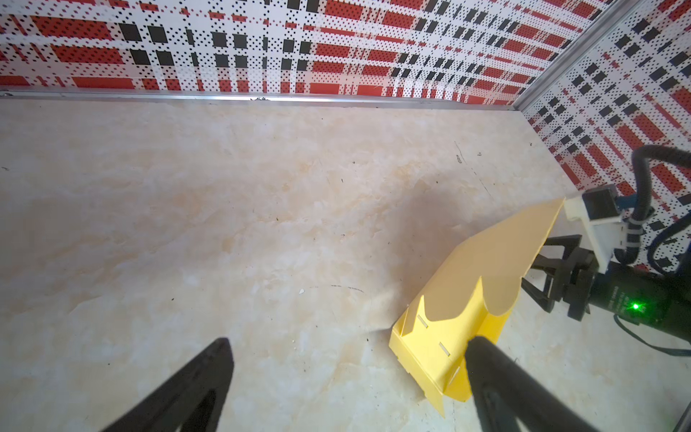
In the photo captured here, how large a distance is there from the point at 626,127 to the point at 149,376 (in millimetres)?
1032

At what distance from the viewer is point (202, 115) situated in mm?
386

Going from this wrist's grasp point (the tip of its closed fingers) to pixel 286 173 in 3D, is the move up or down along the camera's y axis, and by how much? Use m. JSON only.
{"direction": "up", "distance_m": 0.110}

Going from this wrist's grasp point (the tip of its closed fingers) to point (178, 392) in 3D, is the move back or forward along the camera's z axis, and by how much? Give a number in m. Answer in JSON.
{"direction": "back", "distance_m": 0.023}

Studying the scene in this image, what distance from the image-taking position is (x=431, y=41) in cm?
52.7

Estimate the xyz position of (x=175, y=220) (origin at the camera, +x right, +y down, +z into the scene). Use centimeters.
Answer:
(-22.2, 0.8, 30.8)

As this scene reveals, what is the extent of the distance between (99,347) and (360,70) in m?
0.571

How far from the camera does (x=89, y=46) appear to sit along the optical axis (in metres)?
0.330

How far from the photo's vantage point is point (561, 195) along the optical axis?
625mm

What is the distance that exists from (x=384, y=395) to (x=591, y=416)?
351 mm

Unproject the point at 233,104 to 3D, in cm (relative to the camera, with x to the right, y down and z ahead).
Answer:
(-20.1, -17.4, 41.7)

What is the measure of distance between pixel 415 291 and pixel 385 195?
0.519 feet

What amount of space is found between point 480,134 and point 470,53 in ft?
0.599

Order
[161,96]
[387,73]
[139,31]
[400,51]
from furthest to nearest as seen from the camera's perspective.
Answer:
[387,73] → [400,51] → [161,96] → [139,31]

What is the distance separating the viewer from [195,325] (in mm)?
268

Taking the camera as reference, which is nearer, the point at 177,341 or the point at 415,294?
the point at 177,341

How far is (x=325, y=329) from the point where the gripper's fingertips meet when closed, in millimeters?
233

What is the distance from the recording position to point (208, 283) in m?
0.290

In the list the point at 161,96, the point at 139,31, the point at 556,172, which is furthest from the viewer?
the point at 556,172

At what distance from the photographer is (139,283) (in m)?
0.268

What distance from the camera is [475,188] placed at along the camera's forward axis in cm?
52.7

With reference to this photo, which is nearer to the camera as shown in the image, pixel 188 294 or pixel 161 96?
pixel 188 294

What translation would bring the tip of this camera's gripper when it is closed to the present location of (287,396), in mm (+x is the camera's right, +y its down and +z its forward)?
(-69, 137, 173)

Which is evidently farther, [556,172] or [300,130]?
[556,172]

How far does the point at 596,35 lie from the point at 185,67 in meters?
0.954

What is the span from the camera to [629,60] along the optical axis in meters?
0.592

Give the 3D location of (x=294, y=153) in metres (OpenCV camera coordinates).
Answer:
(-0.095, -0.095, 0.412)
